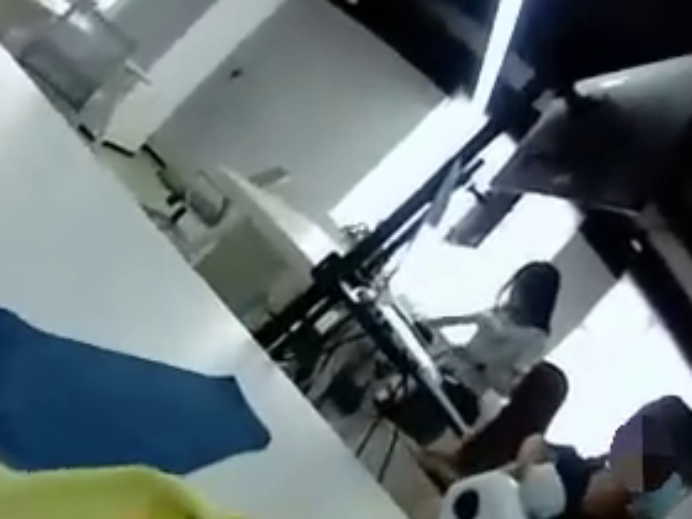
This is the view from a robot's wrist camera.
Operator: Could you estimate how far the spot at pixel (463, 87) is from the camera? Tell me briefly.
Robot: Around 4.79 metres.
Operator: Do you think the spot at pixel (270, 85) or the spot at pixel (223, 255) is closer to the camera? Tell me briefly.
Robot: Going with the spot at pixel (223, 255).
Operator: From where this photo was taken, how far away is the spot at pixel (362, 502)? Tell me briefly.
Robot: Close to 0.56 metres.
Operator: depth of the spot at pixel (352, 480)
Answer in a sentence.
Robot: The spot at pixel (352, 480) sits about 0.59 metres away.
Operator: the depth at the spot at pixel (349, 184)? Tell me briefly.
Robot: 4.85 metres, roughly.
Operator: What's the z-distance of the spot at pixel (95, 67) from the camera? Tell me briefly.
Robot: Depth: 2.35 metres.
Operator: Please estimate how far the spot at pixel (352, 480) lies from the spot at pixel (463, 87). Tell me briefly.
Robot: Close to 4.76 metres.
